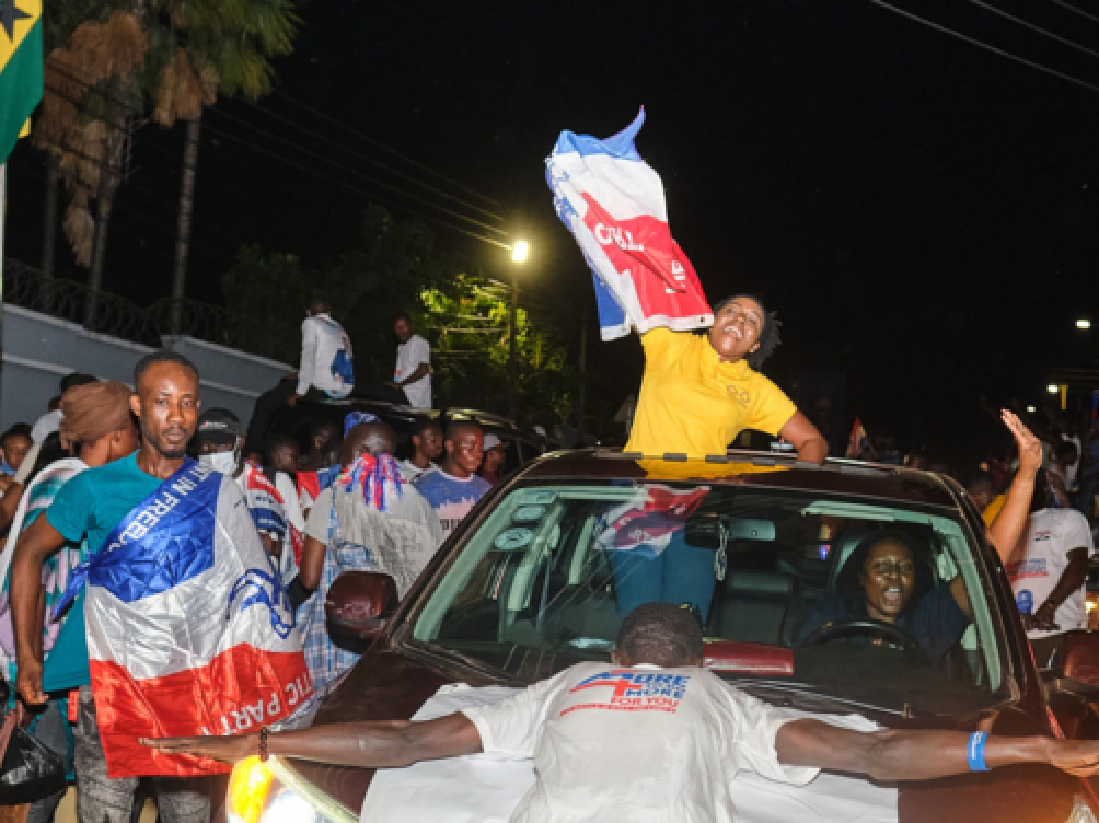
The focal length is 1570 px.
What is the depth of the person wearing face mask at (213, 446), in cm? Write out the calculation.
Edges: (220, 407), (220, 473)
Real span ≈ 23.5 cm
Span in pixels = 473 - 407 = 66 px
Distance = focal length * real span / span in pixels = 1570 * 23.5 / 66 = 559.0 cm
